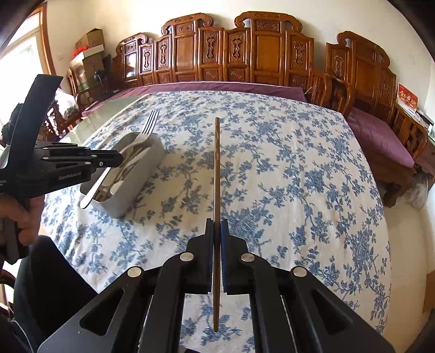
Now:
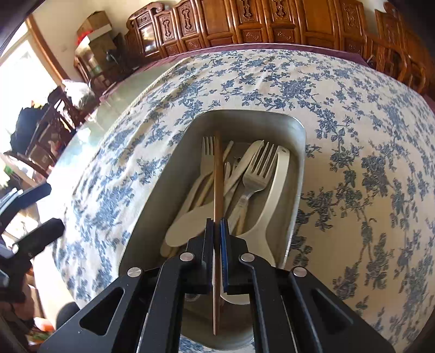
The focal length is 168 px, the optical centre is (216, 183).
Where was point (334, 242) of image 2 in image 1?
[166, 185]
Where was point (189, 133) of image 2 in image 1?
[121, 141]
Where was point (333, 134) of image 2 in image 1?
[194, 142]
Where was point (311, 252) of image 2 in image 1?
[154, 189]
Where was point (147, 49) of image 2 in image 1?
[128, 75]
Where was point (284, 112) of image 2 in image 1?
[174, 133]
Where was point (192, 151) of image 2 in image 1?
[121, 149]
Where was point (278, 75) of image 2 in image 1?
[188, 111]
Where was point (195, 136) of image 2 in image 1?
[124, 143]
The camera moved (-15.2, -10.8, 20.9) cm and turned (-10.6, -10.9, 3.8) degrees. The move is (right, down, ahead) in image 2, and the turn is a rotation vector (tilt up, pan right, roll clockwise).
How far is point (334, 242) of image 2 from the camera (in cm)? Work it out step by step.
In image 1: (166, 185)
Lens distortion: too large to triangulate
Estimated depth ≈ 12.5 cm
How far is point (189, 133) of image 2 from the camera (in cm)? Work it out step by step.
In image 1: (121, 141)
Lens distortion: too large to triangulate
Estimated depth ≈ 17.8 cm
